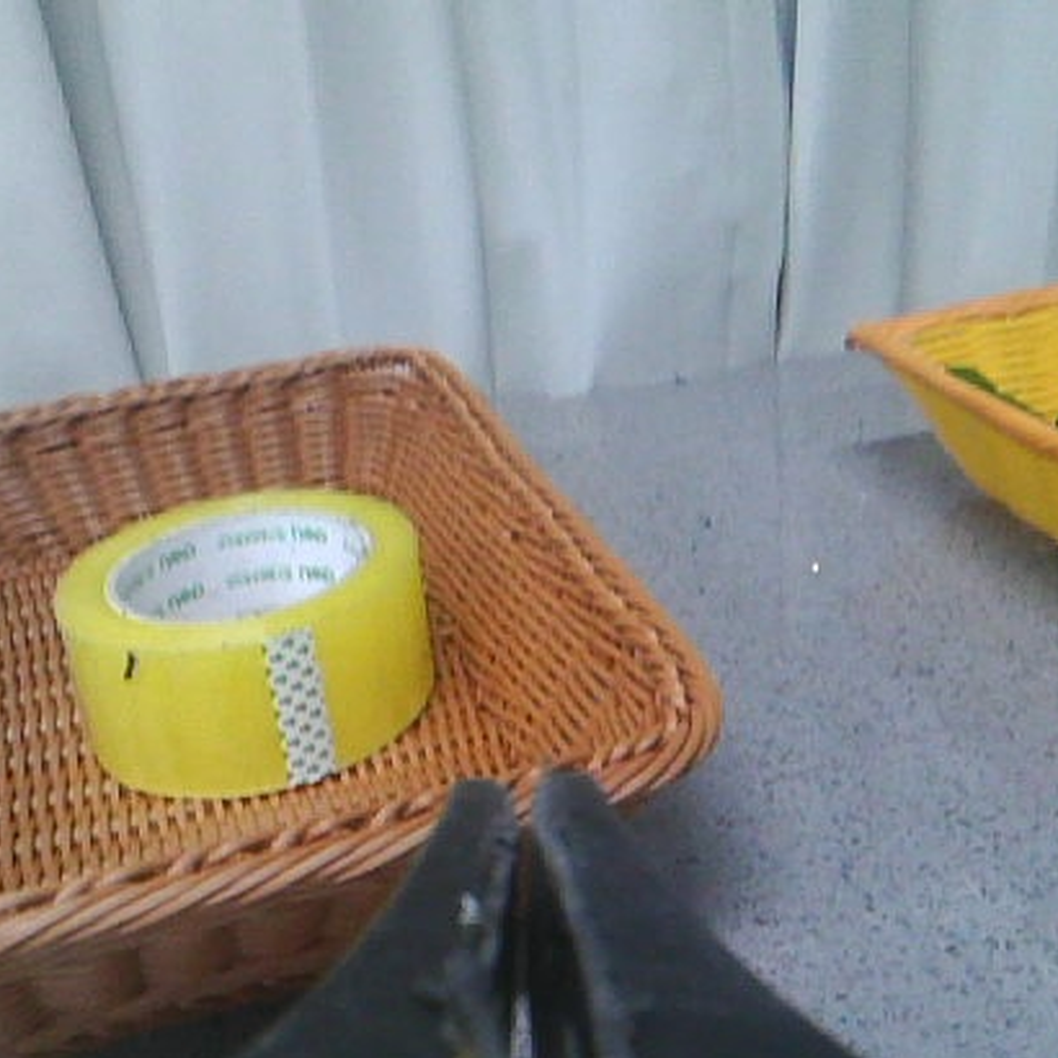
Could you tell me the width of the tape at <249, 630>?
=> 10.3 cm wide.
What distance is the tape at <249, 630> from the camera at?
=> The tape at <249, 630> sits about 35.0 cm away.
